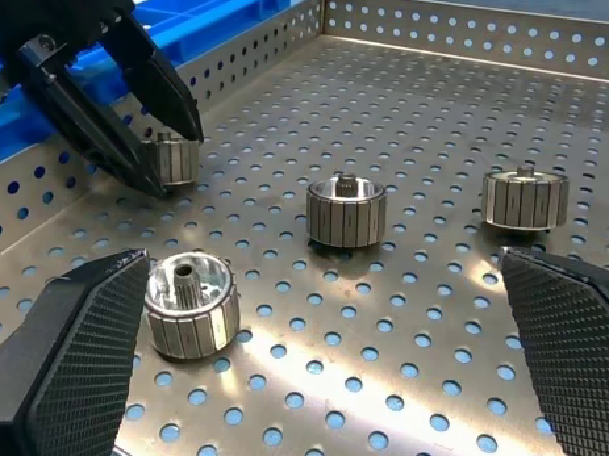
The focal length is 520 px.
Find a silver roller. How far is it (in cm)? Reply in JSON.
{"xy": [191, 288], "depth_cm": 19.2}
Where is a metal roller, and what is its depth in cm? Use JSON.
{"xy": [525, 199], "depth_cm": 23.8}
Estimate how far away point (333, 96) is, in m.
0.391
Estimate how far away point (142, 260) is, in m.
0.100
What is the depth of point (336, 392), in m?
0.187
